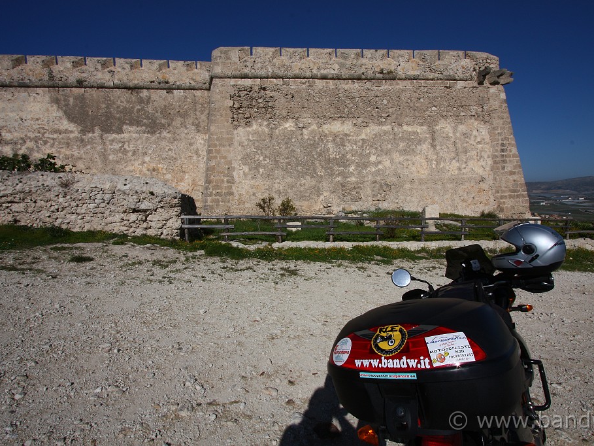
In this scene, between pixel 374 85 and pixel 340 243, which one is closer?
pixel 340 243

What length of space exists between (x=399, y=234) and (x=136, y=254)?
8207 millimetres

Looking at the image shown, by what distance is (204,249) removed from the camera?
10.1 m

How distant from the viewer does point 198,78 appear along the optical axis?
17.1 m

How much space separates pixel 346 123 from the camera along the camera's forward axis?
16712 mm

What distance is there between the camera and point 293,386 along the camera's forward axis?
139 inches

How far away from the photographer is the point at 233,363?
12.9 feet

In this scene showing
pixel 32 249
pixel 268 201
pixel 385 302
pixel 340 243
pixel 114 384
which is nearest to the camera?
pixel 114 384

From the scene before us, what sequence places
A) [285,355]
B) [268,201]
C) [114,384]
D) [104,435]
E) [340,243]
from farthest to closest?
[268,201] → [340,243] → [285,355] → [114,384] → [104,435]

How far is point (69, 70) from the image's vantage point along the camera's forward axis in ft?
55.0

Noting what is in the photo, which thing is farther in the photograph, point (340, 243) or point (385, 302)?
point (340, 243)

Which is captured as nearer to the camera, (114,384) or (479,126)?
(114,384)

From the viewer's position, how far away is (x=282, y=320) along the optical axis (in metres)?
5.27

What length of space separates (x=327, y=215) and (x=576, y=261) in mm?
9132

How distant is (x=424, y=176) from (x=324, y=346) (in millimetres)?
14050

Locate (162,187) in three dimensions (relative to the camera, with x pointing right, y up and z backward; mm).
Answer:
(-3911, 1037, -11094)

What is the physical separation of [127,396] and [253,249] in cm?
715

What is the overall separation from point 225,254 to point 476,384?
342 inches

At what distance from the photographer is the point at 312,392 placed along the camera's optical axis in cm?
343

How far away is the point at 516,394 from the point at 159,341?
12.6 ft

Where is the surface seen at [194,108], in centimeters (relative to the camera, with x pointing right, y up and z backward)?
(-463, 516, -1718)

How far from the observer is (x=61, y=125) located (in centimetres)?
1696

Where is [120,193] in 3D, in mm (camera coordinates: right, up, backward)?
(-4945, 817, -10741)
